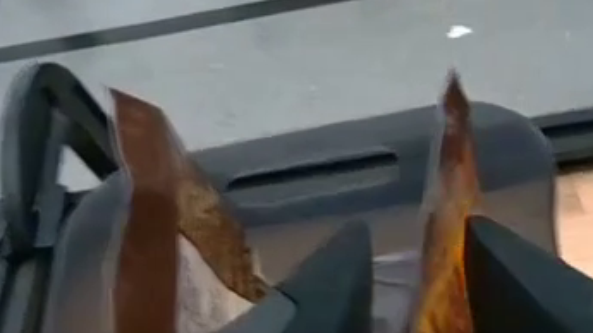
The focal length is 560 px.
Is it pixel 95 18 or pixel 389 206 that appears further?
pixel 95 18

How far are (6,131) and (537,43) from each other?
131.0 cm

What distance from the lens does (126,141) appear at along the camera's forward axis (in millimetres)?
115

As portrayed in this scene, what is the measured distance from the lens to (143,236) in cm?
10.9

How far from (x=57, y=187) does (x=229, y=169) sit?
108mm

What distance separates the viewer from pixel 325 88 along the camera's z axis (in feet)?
4.540

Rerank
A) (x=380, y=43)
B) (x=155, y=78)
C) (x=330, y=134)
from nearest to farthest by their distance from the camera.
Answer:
(x=330, y=134) < (x=380, y=43) < (x=155, y=78)

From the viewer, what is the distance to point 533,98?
122.0 centimetres

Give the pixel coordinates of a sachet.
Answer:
(444, 263)

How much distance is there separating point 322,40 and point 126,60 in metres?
0.561

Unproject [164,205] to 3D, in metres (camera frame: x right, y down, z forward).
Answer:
(-0.025, 0.007, 0.112)

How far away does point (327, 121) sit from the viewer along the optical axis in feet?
4.356

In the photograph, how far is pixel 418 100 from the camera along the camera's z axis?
1.296 metres

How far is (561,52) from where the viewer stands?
1.271 meters

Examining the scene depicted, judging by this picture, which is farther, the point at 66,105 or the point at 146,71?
the point at 146,71

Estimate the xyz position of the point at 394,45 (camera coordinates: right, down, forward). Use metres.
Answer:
(0.255, -0.313, 1.412)

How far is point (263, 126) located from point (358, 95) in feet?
0.791

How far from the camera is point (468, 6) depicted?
1429 mm
